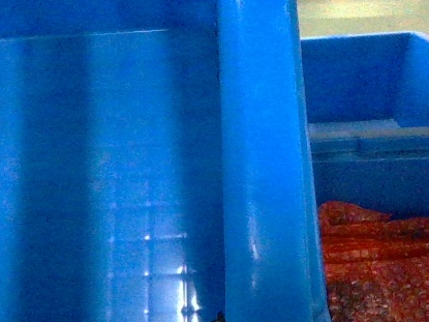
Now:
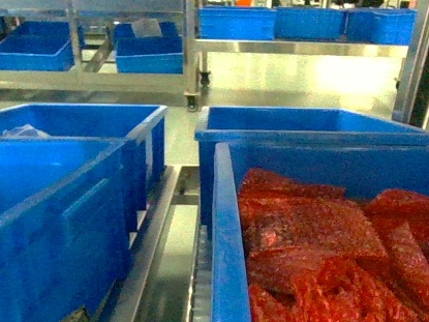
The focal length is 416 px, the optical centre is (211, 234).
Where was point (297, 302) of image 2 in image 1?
out of view
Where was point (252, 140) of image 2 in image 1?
[322, 152]
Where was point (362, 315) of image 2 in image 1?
out of view
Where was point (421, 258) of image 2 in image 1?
out of view
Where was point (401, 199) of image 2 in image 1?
out of view
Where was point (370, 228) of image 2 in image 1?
out of view
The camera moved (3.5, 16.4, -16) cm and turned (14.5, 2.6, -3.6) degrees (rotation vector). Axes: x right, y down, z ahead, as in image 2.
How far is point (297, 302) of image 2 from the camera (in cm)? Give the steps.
Match in image 1: out of view, so can't triangulate
Depth: about 31.4 cm
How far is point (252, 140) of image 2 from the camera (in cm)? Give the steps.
Match in image 1: (322, 152)
Lens distortion: small
With the camera's turn undone = (322, 152) rotated by (-14.5, -2.6, 3.6) degrees = (302, 265)
Shift in y = 265 - 140 = 125 px
Pixels from centre = 265 - 234 = 31 px
Depth = (focal length * move down - pixels from centre * move ahead) / shift = (416 * 16.4 - 31 * (-16)) / 125 = (6822.4 - (-496)) / 125 = 7318.4 / 125 = 58.5 cm
